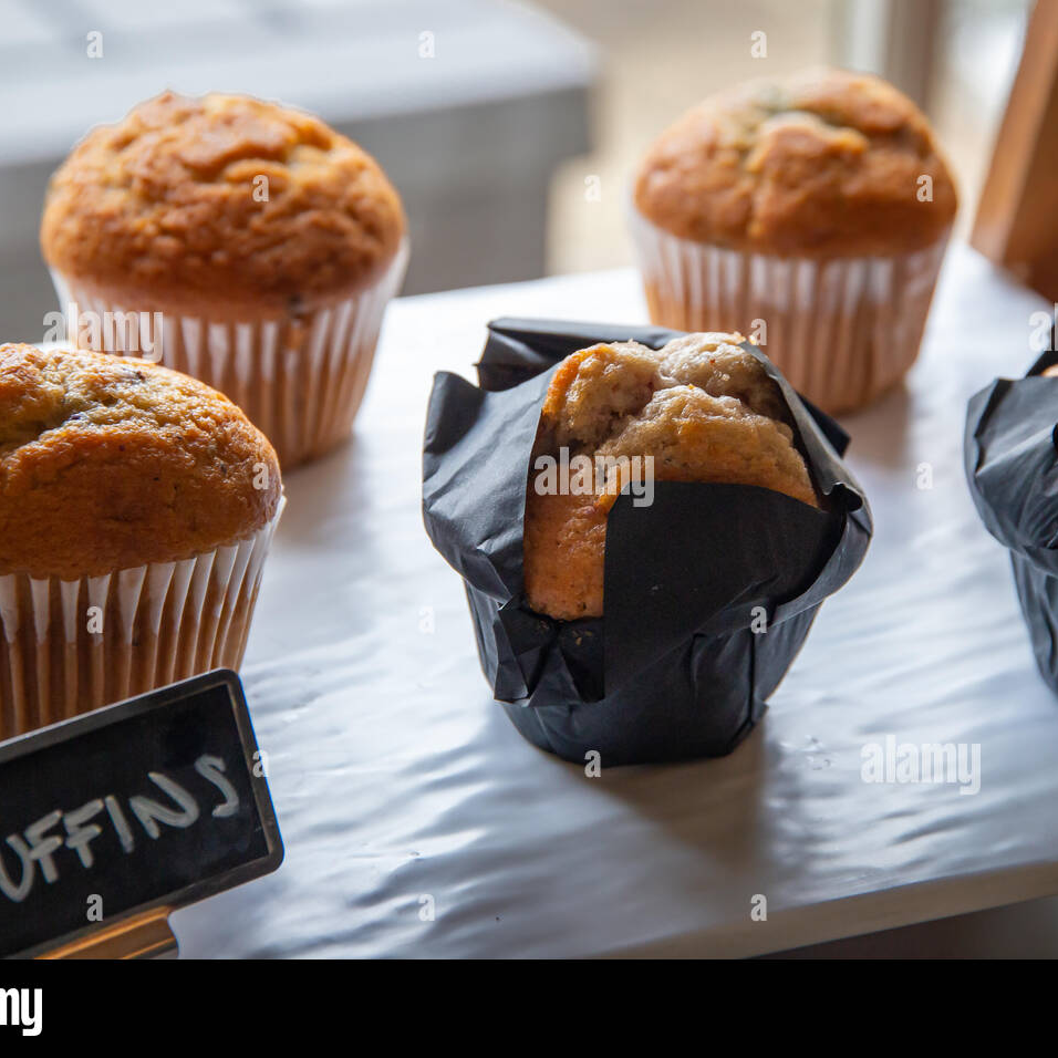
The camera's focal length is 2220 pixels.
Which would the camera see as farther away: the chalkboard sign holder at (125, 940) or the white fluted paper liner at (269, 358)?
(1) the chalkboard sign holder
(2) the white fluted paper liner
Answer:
(2)
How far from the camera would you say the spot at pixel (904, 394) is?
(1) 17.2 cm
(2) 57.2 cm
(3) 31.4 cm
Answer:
(2)
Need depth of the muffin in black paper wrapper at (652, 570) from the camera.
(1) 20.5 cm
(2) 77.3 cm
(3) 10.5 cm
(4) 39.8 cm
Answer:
(4)
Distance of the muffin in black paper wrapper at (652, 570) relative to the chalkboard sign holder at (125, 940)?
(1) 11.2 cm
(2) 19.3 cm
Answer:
(1)
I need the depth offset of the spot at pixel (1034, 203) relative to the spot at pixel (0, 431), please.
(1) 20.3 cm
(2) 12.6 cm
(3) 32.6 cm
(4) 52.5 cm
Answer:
(1)
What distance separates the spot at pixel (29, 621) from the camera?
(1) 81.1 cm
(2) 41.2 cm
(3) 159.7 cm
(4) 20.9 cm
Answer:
(2)
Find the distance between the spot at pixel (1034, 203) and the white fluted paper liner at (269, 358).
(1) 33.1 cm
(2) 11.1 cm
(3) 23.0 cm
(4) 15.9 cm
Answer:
(3)
